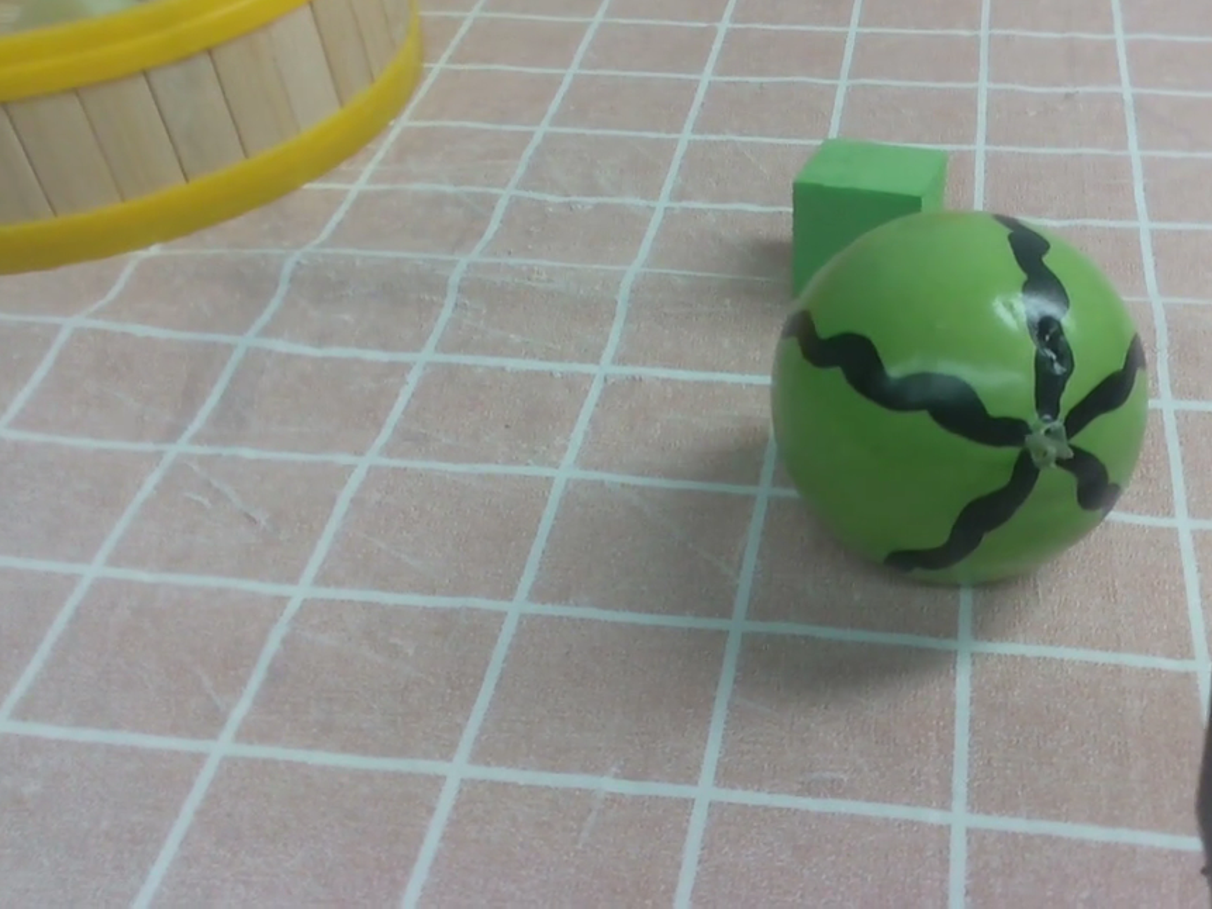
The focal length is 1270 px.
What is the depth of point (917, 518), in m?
0.252
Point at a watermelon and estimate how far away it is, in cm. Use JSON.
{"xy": [963, 358], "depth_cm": 23.9}
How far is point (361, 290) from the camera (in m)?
0.366
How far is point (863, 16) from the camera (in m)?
0.489
